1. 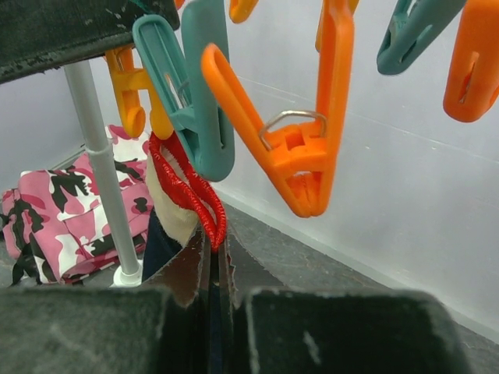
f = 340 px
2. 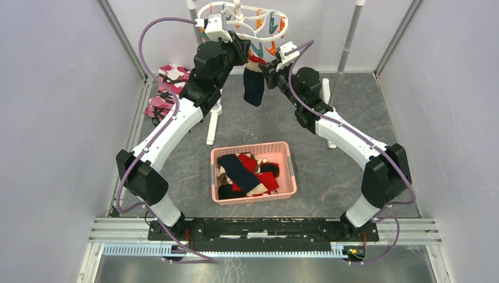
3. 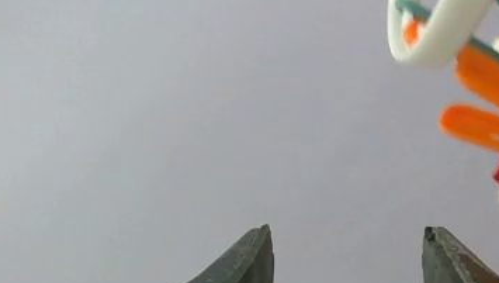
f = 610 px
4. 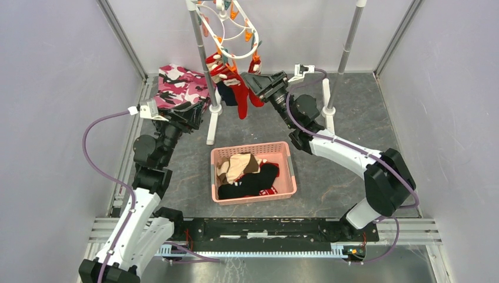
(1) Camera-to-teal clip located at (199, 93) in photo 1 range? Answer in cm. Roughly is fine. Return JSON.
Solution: {"answer_cm": 9}
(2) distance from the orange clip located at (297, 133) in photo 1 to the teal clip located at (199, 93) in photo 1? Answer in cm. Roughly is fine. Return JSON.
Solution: {"answer_cm": 3}
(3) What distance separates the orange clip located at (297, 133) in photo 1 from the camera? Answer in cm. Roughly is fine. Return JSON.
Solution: {"answer_cm": 9}
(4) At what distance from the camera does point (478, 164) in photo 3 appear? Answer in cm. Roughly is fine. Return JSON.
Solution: {"answer_cm": 70}
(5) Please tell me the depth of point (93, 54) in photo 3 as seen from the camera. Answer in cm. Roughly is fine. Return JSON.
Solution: {"answer_cm": 75}
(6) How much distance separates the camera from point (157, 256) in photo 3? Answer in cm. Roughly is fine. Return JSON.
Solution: {"answer_cm": 72}
